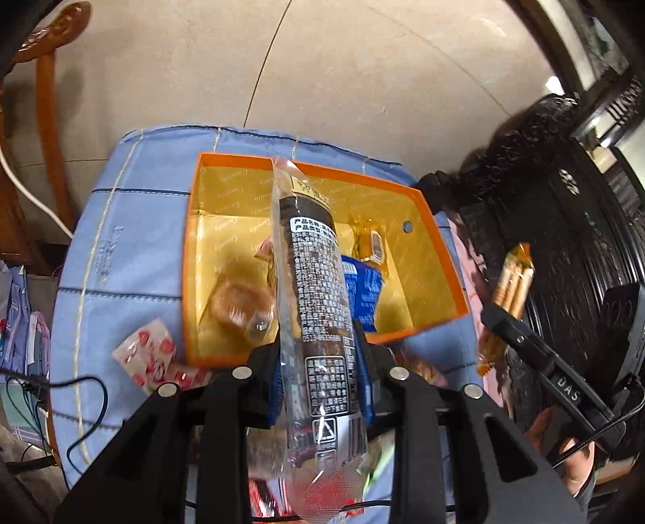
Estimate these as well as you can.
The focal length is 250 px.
| the spot at (171, 240) depth value | 30 centimeters |
| the spot at (163, 187) depth value | 32 centimeters |
| the spot at (408, 304) depth value | 40 centimeters |
| the spot at (165, 163) depth value | 33 centimeters |
| the spot at (338, 90) depth value | 35 centimeters |
| the spot at (520, 229) depth value | 43 centimeters |
| the spot at (357, 273) depth (from camera) | 32 centimeters |
